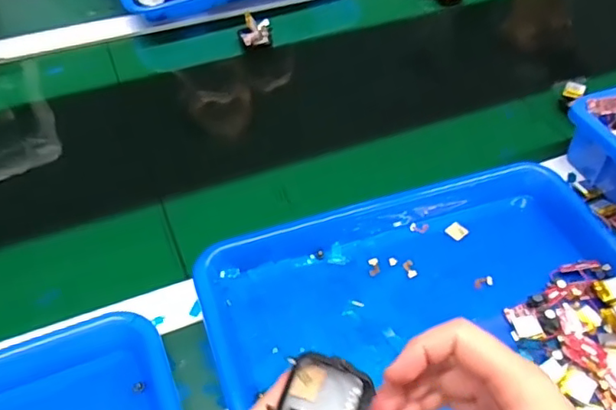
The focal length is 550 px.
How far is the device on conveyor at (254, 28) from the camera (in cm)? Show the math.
Endpoints: (248, 13), (248, 49)
Actual span ≈ 4.4 cm
Span in pixels = 49 - 13 = 36 px
Distance = focal length · actual span / span in pixels = 550 · 4.4 / 36 = 67.2 cm
